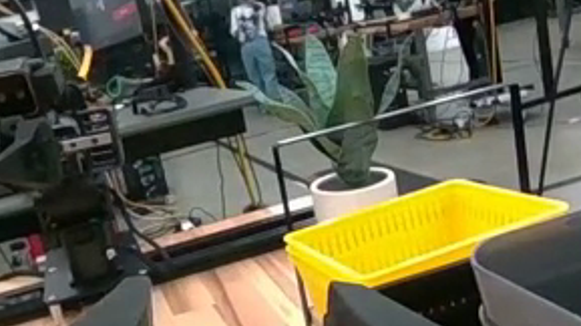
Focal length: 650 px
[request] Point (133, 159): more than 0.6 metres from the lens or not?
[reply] yes
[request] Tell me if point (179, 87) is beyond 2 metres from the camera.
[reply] no
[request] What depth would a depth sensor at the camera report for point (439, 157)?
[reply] 4.05 metres
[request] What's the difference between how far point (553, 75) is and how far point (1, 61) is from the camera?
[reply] 4.06 metres
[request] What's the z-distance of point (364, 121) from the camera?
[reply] 0.70 metres
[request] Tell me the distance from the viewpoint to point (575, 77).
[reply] 5.03 metres
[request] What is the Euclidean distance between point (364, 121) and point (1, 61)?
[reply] 0.37 metres
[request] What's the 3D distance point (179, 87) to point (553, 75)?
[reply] 3.73 metres
